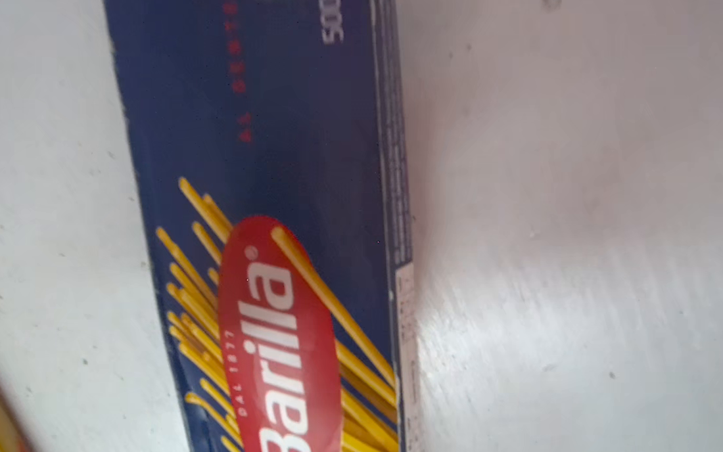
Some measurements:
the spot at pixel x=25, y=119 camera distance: 146 mm
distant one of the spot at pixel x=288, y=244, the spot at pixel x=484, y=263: The spot at pixel x=484, y=263
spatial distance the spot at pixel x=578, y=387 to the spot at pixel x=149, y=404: 156 mm
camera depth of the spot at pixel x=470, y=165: 139 mm
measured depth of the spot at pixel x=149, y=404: 166 mm
